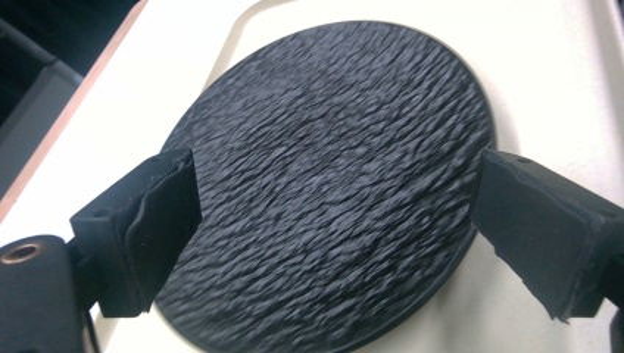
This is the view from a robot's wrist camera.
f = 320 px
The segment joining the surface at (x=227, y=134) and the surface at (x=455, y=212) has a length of one hundred fifty-six millimetres.
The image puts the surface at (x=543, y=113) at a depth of one hundred fifty-five millimetres.
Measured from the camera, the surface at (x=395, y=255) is one hundred thirty-seven millimetres away.
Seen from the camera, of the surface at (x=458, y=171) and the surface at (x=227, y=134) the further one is the surface at (x=227, y=134).
